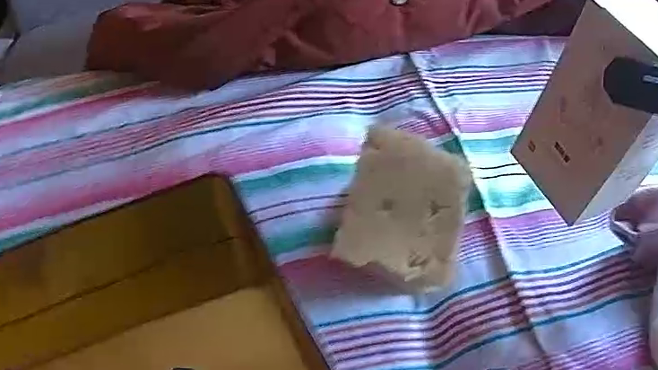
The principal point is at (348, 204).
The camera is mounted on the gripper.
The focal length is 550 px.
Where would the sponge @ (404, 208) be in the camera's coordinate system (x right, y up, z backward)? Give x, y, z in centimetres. (3.0, 1.0, -25.9)
